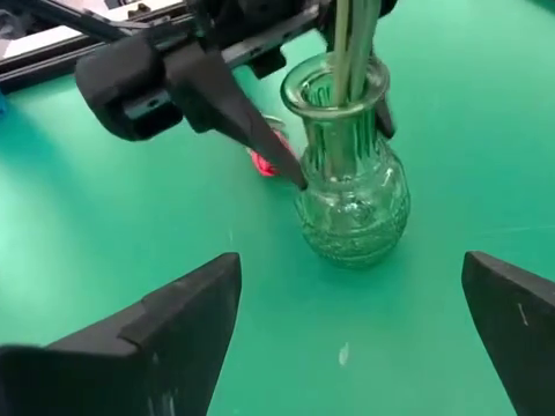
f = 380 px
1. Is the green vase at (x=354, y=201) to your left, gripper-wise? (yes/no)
No
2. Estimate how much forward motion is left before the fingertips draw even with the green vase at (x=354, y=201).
I'd say 0.102 m.
